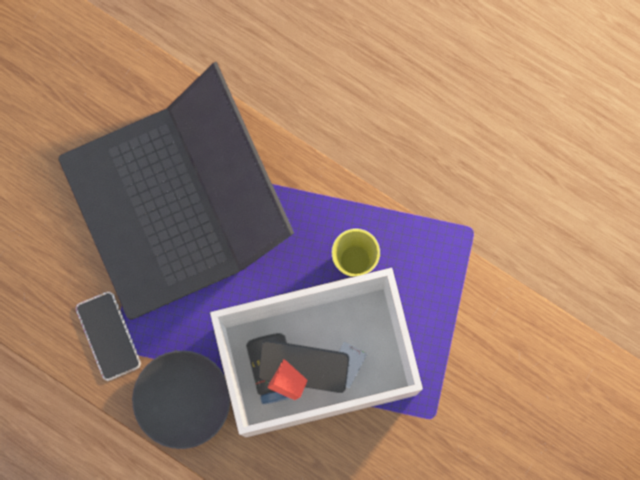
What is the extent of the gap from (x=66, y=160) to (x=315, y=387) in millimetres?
596

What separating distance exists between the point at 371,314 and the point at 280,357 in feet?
0.657

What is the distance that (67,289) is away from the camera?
304.2 cm

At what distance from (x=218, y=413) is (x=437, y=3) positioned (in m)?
1.232

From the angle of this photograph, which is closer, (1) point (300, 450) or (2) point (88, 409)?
(1) point (300, 450)

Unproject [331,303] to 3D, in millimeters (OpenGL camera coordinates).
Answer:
(20, -110, -3032)

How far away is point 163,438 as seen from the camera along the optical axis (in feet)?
9.783

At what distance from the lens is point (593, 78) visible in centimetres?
379.1

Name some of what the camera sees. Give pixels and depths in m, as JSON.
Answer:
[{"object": "cup", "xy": [355, 252], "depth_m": 3.042}, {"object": "phone", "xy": [307, 363], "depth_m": 2.915}]

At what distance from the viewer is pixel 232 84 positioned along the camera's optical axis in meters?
3.794

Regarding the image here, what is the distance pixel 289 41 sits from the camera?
3.806m

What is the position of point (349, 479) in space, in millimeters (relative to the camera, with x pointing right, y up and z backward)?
(50, -409, -2995)

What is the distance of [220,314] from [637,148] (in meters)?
1.314

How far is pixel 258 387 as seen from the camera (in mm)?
2961

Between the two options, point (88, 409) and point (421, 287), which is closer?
point (421, 287)

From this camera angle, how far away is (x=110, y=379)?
9.887 feet

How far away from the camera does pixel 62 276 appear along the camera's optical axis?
119.87 inches
